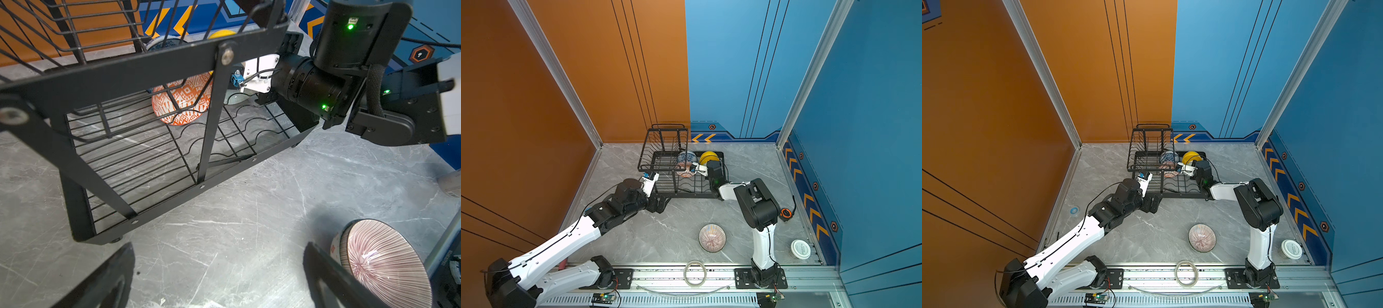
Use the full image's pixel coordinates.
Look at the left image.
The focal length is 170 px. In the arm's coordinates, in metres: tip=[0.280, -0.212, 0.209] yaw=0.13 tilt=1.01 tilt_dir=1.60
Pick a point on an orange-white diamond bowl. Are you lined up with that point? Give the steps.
Orange-white diamond bowl: at (185, 99)
Spot straight below the gripper: (196, 260)
Gap right in the picture ≈ -0.043 m
Gap up in the picture ≈ 0.269 m
Picture right, in the arm's axes = (cos(yaw), sin(yaw)) = (cos(0.13), sin(0.13)) = (0.992, 0.130)
Picture up, in the arm's axes = (-sin(yaw), cos(yaw)) = (-0.130, 0.992)
Move = gap right × picture right + gap up × picture up = -0.043 × (0.992, 0.130) + 0.269 × (-0.130, 0.992) = (-0.078, 0.261) m
New position = tip + move = (0.280, -0.212) + (-0.078, 0.261) = (0.202, 0.049) m
Length of the move = √((-0.078)² + 0.261²) = 0.272 m
Lined up (within 0.02 m)? 0.272 ≥ 0.02, so no
